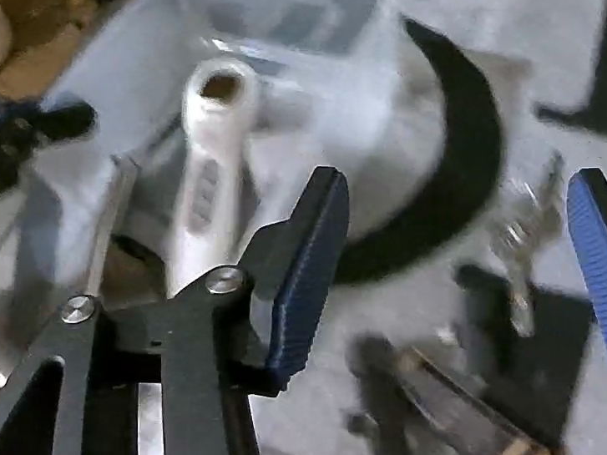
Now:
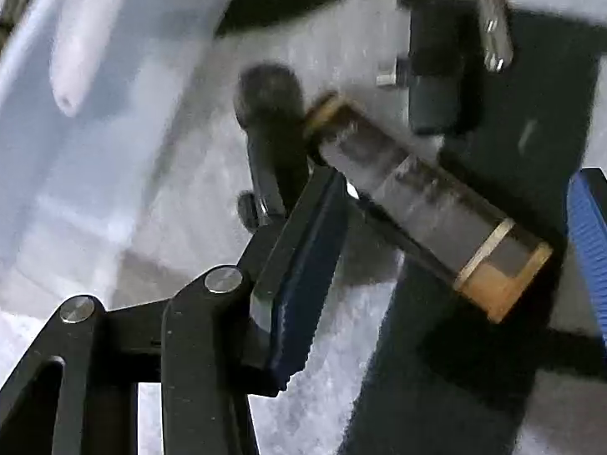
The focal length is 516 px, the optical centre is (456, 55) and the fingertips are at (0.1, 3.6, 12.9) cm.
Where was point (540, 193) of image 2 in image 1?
[548, 424]
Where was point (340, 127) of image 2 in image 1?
[413, 368]
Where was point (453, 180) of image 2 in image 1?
[490, 409]
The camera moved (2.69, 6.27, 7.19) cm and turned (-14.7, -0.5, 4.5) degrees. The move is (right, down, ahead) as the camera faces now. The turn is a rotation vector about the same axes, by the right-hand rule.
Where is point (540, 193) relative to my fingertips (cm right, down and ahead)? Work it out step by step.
Same point in image 1: (548, 424)
Lens distortion: too large to triangulate
Depth by eye ~ 13.8 cm
Right of the camera = (x - centre x) * depth / focal length = (540 - 456) * 13.8 / 516 = 2.2 cm
Down from the camera = (y - centre y) * depth / focal length = (193 - 55) * 13.8 / 516 = 3.7 cm
Offset = (right, down, depth) - fingertips = (2.2, 3.7, 13.8) - (0.1, 3.6, 12.9) = (2.1, 0.1, 0.9) cm
Between the fingers? maybe
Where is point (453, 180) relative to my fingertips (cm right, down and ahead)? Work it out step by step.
Same point in image 1: (490, 409)
Lens distortion: too large to triangulate
Depth by eye ~ 13.3 cm
Right of the camera = (x - centre x) * depth / focal length = (453 - 456) * 13.3 / 516 = -0.1 cm
Down from the camera = (y - centre y) * depth / focal length = (180 - 55) * 13.3 / 516 = 3.2 cm
Offset = (right, down, depth) - fingertips = (-0.1, 3.2, 13.3) - (0.1, 3.6, 12.9) = (-0.2, -0.4, 0.4) cm
Between the fingers? yes
